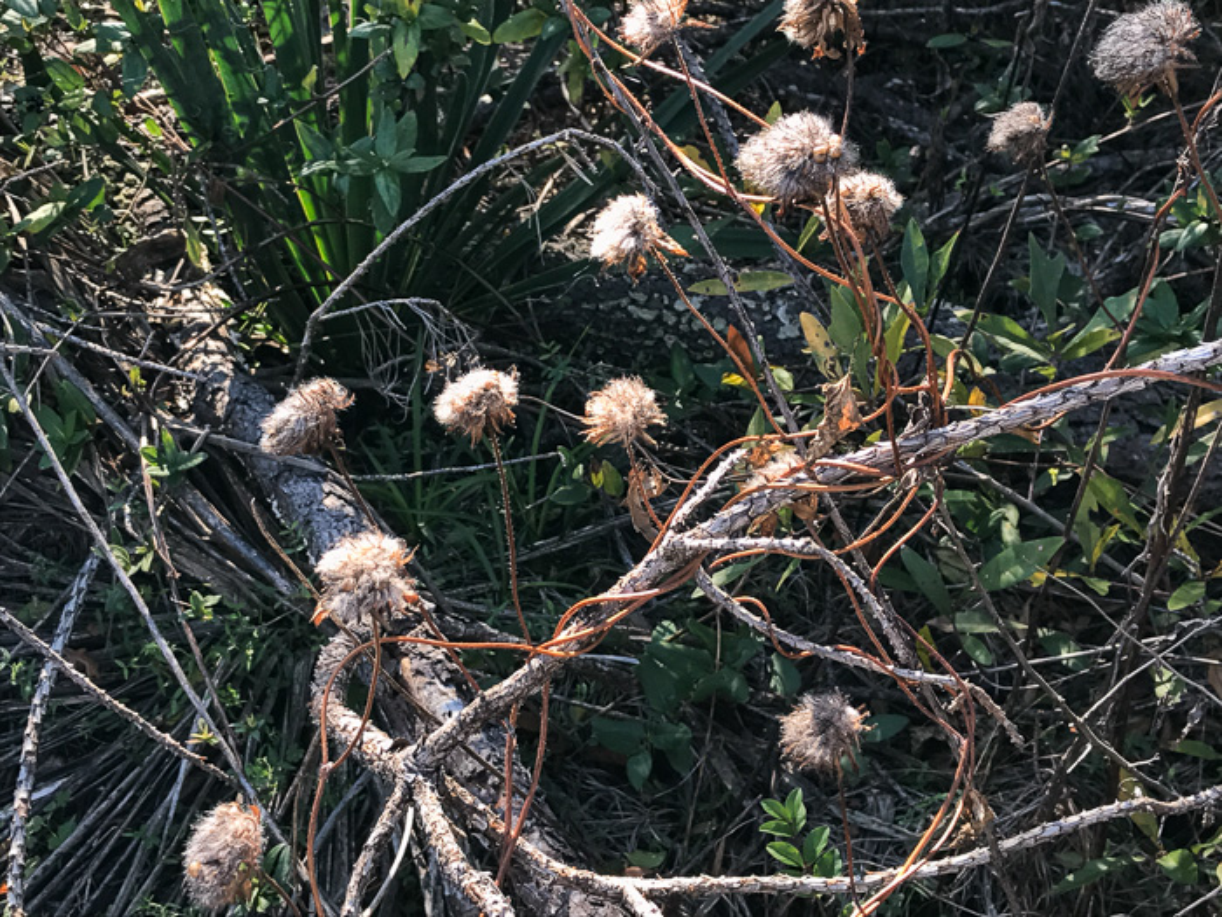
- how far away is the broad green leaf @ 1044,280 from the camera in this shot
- 56.6 cm.
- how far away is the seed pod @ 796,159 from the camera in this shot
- 42.3 cm.
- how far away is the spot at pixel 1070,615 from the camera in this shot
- 62.1 cm.
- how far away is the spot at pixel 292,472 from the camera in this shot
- 63.3 cm.
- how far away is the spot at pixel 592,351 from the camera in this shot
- 70.0 cm.
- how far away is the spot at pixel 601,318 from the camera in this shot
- 68.9 cm.
